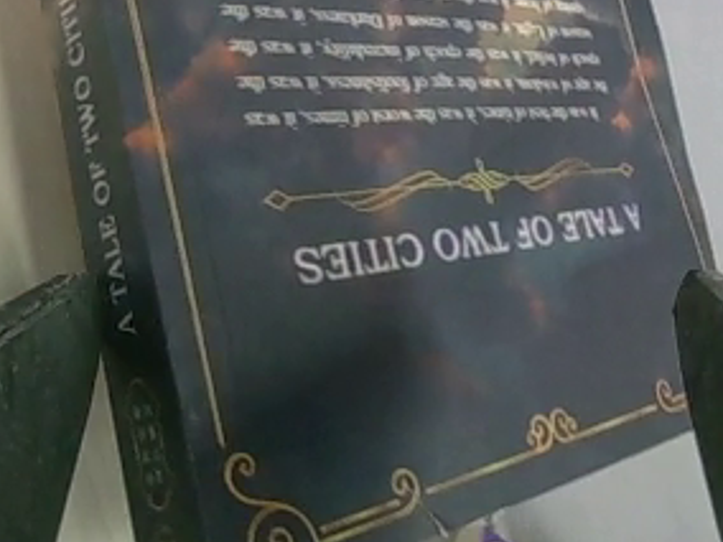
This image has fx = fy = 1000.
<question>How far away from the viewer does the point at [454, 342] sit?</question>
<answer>about 7.2in</answer>
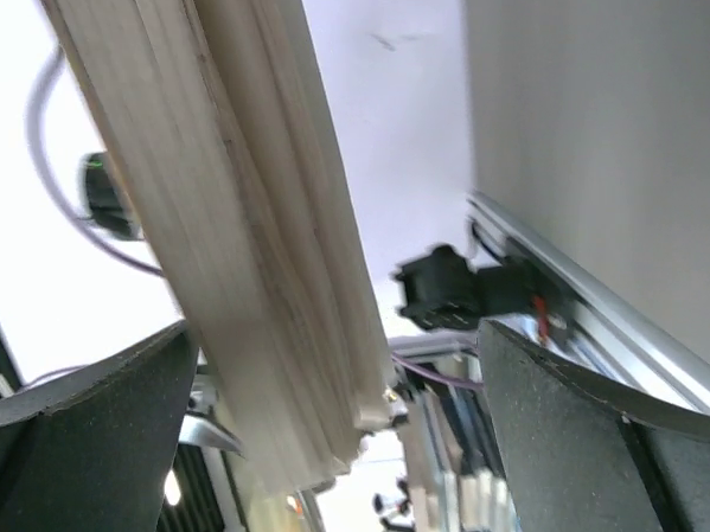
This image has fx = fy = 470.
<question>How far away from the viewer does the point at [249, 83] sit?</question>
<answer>about 4.6in</answer>
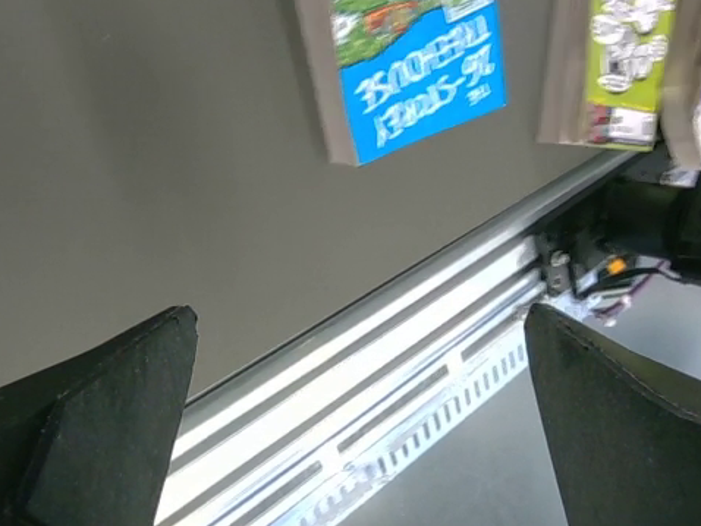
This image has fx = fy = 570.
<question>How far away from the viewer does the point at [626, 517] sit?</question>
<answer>about 3.7in</answer>
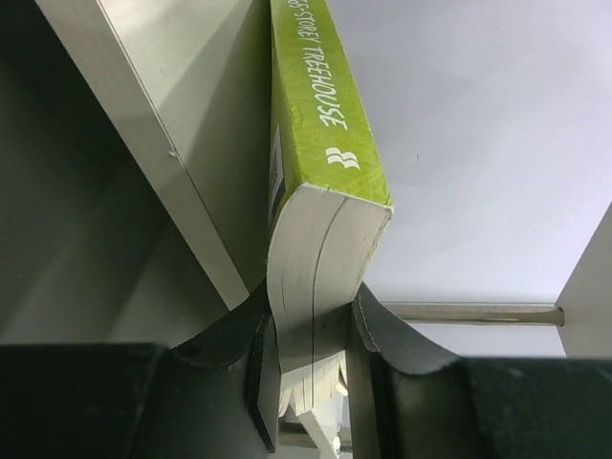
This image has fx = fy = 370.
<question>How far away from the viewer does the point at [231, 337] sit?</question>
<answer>about 3.2in</answer>
